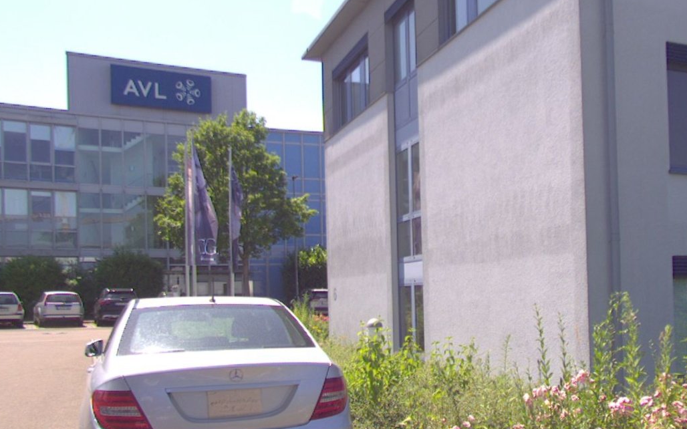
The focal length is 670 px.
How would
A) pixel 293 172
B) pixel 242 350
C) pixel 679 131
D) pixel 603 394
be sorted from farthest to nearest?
pixel 293 172, pixel 679 131, pixel 603 394, pixel 242 350

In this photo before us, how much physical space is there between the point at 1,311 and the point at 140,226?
14.6 meters

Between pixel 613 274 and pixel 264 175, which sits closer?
pixel 613 274

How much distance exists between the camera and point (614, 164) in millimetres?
9212

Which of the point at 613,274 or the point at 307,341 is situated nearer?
the point at 307,341

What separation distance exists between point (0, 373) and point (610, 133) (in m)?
12.2

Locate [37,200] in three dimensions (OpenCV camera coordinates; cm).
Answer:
(-1671, -63, 3885)

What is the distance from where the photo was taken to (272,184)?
3368 cm

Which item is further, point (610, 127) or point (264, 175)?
point (264, 175)

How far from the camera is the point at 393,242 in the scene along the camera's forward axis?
53.9 feet

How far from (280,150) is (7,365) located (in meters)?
30.2

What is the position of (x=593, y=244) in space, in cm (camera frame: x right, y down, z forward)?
(354, 41, 913)

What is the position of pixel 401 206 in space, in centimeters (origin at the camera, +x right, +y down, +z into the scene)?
(148, -19, 1660)

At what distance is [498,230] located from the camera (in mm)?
11425

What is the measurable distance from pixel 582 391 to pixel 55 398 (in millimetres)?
7604

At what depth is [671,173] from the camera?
9708mm

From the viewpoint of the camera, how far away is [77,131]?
4007cm

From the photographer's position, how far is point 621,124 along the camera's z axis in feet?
31.2

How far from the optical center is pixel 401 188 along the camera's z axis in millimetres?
16709

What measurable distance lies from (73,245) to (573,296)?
35.1 metres

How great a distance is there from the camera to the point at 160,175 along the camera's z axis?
46183mm

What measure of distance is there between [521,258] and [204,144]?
83.5ft

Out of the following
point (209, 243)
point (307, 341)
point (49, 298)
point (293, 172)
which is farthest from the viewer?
point (293, 172)
